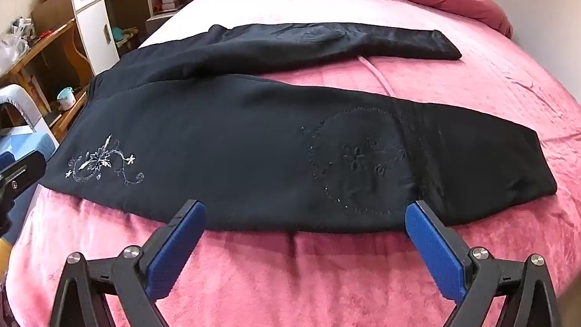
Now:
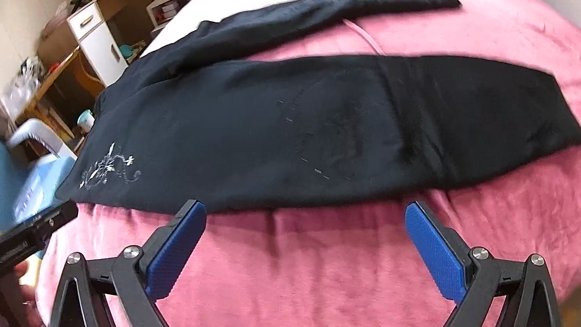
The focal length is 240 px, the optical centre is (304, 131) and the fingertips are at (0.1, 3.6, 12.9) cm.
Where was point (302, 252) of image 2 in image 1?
[321, 274]
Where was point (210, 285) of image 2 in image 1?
[228, 304]
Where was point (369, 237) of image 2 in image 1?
[381, 263]
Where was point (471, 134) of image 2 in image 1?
[466, 180]
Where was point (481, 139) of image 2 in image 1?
[473, 186]
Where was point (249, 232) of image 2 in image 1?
[270, 253]
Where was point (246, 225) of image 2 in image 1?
[266, 246]
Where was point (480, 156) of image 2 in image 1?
[472, 200]
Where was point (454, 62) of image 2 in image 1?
[456, 113]
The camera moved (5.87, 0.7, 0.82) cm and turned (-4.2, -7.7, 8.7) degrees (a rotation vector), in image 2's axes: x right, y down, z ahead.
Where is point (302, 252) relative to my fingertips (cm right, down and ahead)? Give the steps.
Match in image 1: (321, 274)
Lens distortion: too large to triangulate
Depth ≈ 17.6 cm
Right of the camera ≈ -0.2 cm
Down from the camera ≈ 9.8 cm
Offset = (right, down, depth) - fingertips = (-0.2, 9.8, 17.6) - (0.1, 3.6, 12.9) = (-0.3, 6.2, 4.7) cm
Between the fingers? no
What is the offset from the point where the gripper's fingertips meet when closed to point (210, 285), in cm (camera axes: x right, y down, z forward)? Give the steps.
Match in image 1: (228, 304)
Lens distortion: too large to triangulate
Depth ≈ 16.1 cm
Right of the camera ≈ -8.0 cm
Down from the camera ≈ 13.1 cm
Offset = (right, down, depth) - fingertips = (-8.0, 13.1, 16.1) - (0.1, 3.6, 12.9) = (-8.1, 9.5, 3.2) cm
Between the fingers? no
